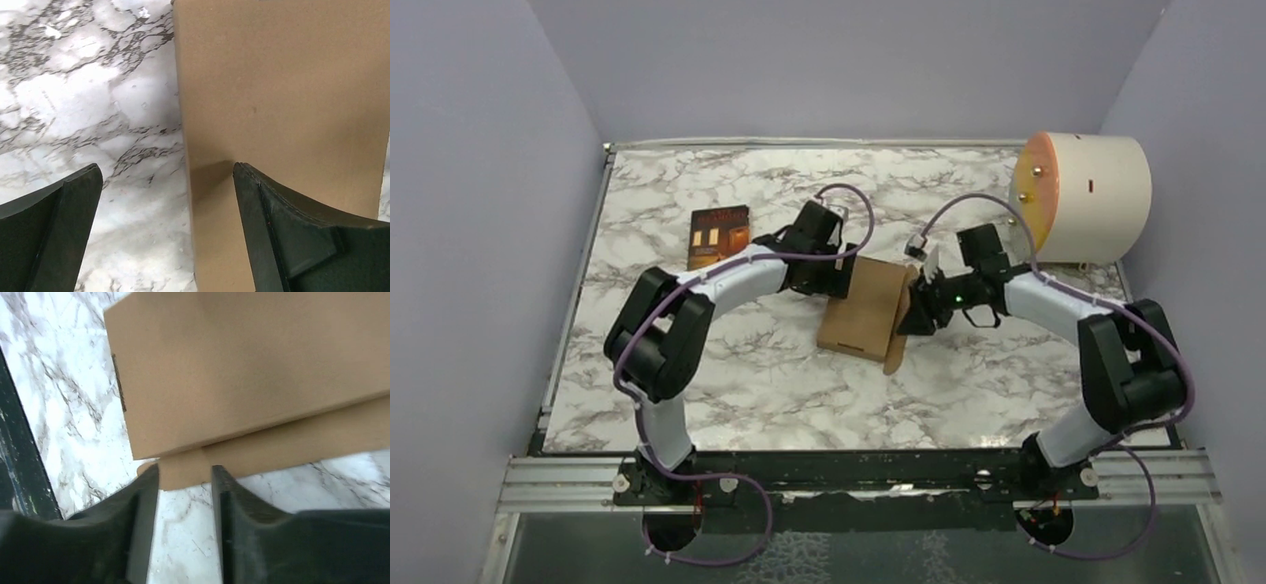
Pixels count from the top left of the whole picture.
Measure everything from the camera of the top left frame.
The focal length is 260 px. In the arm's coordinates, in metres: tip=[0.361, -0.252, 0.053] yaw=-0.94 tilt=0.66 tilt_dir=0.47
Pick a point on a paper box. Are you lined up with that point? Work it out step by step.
Paper box: pixel (276, 93)
Going straight down, the gripper lands at: (163, 152)
Gap right in the picture ≈ 0.063 m
Gap up in the picture ≈ 0.042 m
Picture right, in the arm's axes = (cos(yaw), sin(yaw)) = (cos(-0.94), sin(-0.94)) = (0.590, -0.808)
Picture up, in the arm's axes = (-sin(yaw), cos(yaw)) = (0.808, 0.590)
Move = gap right * picture right + gap up * picture up = 0.063 * (0.590, -0.808) + 0.042 * (0.808, 0.590) = (0.071, -0.026) m
Goal = tip + move = (0.361, -0.252) + (0.071, -0.026) = (0.432, -0.278) m
Distance to move = sqrt(0.071^2 + (-0.026)^2) = 0.076 m
Lined up (within 0.02 m)? 0.076 >= 0.02, so no
